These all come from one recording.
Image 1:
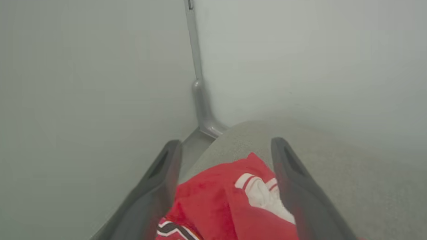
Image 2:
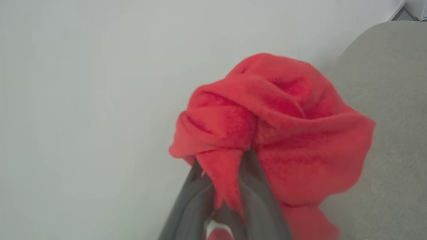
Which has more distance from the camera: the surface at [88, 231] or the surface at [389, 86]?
the surface at [88, 231]
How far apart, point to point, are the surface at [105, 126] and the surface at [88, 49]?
14.3 cm
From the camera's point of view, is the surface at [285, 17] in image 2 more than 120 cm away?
no
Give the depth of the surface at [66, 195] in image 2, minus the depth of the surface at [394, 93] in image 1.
7.6 cm
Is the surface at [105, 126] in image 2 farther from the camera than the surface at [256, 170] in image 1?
yes
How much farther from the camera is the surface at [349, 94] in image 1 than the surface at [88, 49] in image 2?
7.4 cm
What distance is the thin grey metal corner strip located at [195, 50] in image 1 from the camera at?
61.2 cm
